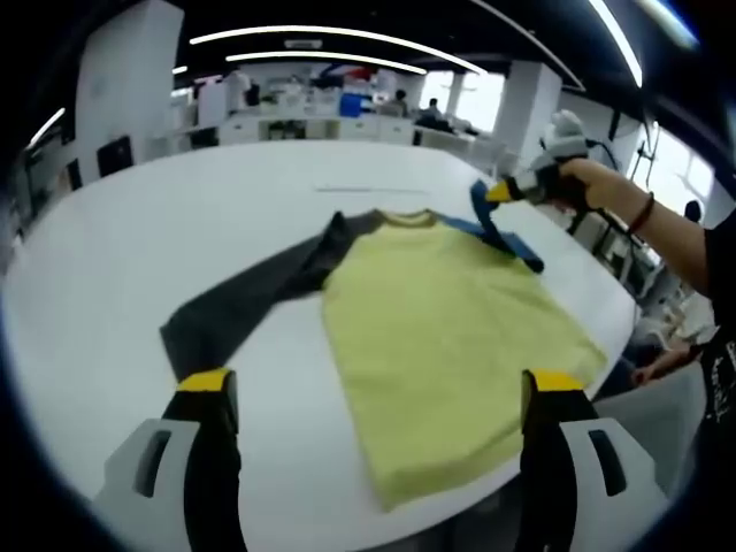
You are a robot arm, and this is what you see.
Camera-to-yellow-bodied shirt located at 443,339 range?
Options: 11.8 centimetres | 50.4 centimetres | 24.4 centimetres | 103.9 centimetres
24.4 centimetres
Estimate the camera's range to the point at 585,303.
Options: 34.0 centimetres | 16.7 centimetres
34.0 centimetres
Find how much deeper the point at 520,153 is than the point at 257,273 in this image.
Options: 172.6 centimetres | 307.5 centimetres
307.5 centimetres
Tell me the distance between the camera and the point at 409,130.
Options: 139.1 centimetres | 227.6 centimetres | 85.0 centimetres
227.6 centimetres
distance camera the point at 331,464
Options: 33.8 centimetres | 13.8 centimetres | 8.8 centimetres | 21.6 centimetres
13.8 centimetres
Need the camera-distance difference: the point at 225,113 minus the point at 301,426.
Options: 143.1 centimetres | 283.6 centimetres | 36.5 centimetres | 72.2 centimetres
143.1 centimetres
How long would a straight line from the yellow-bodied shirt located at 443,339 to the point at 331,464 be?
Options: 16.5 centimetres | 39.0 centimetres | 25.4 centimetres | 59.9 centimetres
16.5 centimetres
